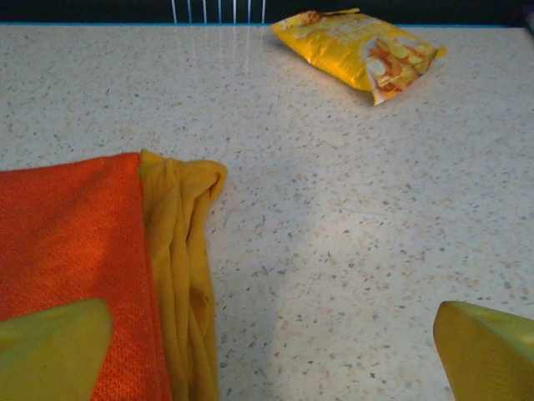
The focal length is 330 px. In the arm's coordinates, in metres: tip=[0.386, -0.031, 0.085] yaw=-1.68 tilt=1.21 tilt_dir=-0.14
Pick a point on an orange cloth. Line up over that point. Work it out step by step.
Orange cloth: at (86, 234)
Spot straight below the gripper: (257, 380)
Gap right in the picture ≈ -0.078 m
Gap up in the picture ≈ 0.044 m
Picture right, in the arm's axes = (cos(yaw), sin(yaw)) = (cos(-1.68), sin(-1.68)) = (-0.109, -0.994)
Picture up, in the arm's axes = (-sin(yaw), cos(yaw)) = (0.994, -0.109)
Move = gap right × picture right + gap up × picture up = -0.078 × (-0.109, -0.994) + 0.044 × (0.994, -0.109) = (0.052, 0.073) m
Target = tip + move = (0.386, -0.031) + (0.052, 0.073) = (0.438, 0.042) m
Distance to move = √(0.052² + 0.073²) = 0.090 m
Lined up to begin with (within 0.02 m)? 0.090 ≥ 0.02, so no
